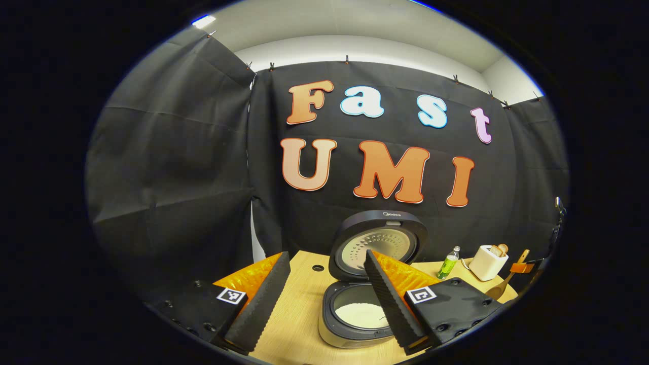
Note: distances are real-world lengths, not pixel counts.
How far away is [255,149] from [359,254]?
2.944 feet

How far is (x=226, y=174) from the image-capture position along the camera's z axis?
30.66 inches

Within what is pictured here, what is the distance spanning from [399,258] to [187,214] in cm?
80.9

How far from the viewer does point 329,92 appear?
0.802 meters

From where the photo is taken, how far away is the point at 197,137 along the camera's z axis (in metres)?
0.551

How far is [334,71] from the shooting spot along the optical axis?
77.6 cm

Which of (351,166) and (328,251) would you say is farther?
(328,251)

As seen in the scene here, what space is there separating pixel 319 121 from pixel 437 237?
3.293ft

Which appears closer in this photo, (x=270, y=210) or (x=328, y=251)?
(x=328, y=251)

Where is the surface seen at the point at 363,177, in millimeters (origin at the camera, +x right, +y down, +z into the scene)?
(198, -48, 790)

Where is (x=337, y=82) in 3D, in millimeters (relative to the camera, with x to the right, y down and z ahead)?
(82, -695, 783)

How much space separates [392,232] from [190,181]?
785 mm

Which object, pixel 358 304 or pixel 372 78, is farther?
pixel 372 78

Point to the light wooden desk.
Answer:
[299,309]

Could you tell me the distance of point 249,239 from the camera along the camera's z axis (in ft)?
3.150

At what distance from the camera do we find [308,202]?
0.893m

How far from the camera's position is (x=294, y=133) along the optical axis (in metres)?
0.867

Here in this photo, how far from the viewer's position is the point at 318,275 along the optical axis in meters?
0.630
